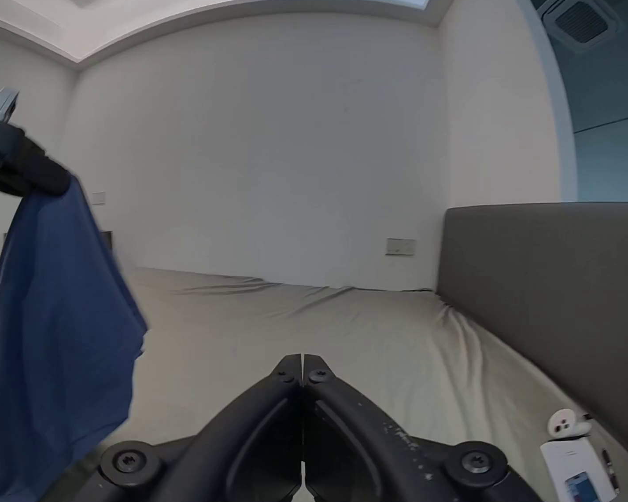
Prompt: I want to know how far the spot at pixel [123, 127] is from the spot at pixel [449, 107]. Report lengths in cm.
Response: about 229 cm

Prompt: what is distance of the spot at pixel [484, 383] to the camera
Report lengths in cm.
Response: about 51 cm

Prompt: Let me know the depth of the spot at pixel [449, 107]. Report lengths in cm.
Response: about 126 cm

Prompt: Could you check if the spot at pixel [149, 111] is closer to the camera than 80 cm? Reply YES or NO.
Response: NO

Prompt: Looking at this photo, what's the depth of the spot at pixel [321, 218], in cm?
Response: about 140 cm

